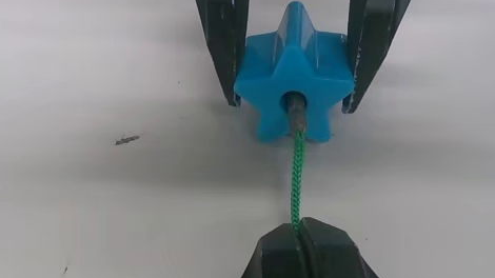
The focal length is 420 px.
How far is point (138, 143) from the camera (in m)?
0.127
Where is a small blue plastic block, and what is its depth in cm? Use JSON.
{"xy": [301, 60], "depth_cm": 10.4}
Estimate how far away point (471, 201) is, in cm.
11.1
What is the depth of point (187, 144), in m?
0.126
